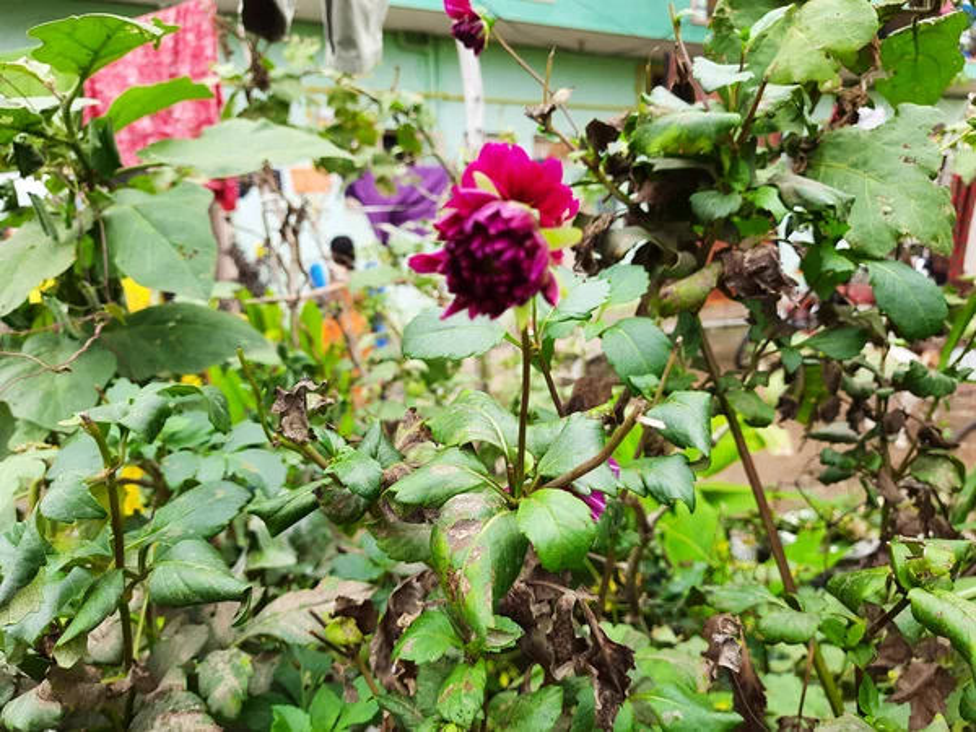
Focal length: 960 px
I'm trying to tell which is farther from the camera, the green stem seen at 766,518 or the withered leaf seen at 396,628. The green stem
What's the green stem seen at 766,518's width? 0.4 in
